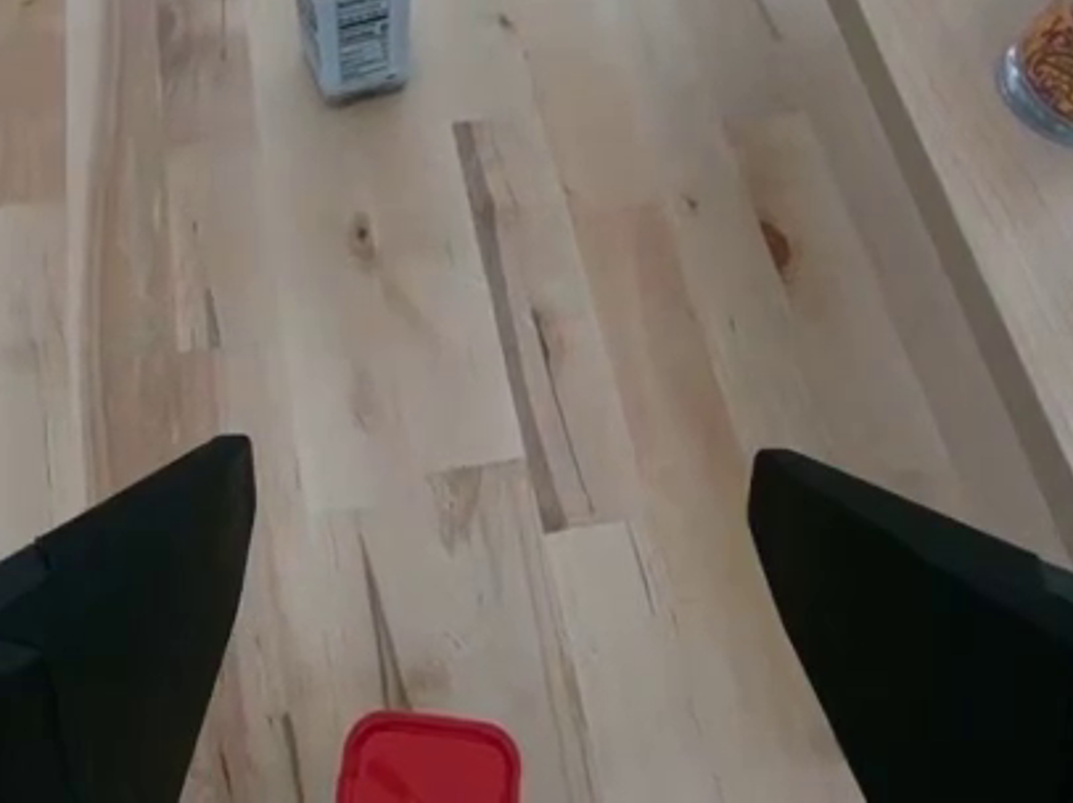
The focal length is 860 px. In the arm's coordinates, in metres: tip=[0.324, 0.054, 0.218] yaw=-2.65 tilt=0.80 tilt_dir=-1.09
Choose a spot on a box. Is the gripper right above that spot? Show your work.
Box: pixel (429, 759)
Spot straight below the gripper: (444, 647)
Gap right in the picture ≈ -0.008 m
Gap up in the picture ≈ -0.036 m
Picture right, in the arm's axes = (cos(yaw), sin(yaw)) = (cos(-2.65), sin(-2.65)) = (-0.882, -0.472)
Picture up, in the arm's axes = (-sin(yaw), cos(yaw)) = (0.472, -0.882)
Move = gap right × picture right + gap up × picture up = -0.008 × (-0.882, -0.472) + (-0.036) × (0.472, -0.882) = (-0.010, 0.036) m
Target = tip + move = (0.324, 0.054) + (-0.010, 0.036) = (0.314, 0.090) m
Distance to move = √((-0.010)² + 0.036²) = 0.037 m
Lined up (within 0.02 m)? 0.037 ≥ 0.02, so no
